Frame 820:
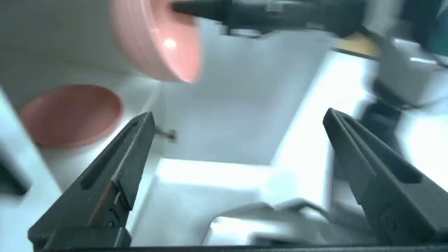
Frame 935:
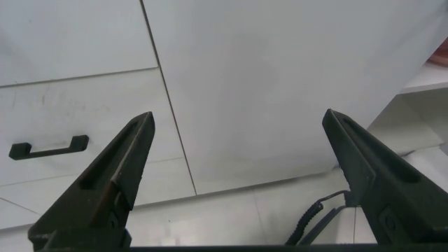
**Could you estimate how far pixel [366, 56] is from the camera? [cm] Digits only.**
29.7

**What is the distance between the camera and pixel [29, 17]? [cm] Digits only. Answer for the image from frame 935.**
18.2

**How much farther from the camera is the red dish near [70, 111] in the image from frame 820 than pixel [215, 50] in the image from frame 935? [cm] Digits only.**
15.9

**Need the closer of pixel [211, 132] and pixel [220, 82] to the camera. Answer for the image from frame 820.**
pixel [220, 82]

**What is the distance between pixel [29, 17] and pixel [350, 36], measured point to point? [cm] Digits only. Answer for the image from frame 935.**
31.8

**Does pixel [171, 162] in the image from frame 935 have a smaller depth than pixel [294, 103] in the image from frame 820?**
Yes.

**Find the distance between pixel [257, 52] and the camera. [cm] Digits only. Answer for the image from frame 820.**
51.6

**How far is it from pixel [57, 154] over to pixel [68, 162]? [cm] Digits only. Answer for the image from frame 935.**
6.2

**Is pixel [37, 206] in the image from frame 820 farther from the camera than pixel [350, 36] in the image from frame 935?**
No.

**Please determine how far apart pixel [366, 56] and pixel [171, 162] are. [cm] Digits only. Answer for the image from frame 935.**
35.4

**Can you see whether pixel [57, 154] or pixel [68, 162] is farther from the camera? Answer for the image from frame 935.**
pixel [68, 162]

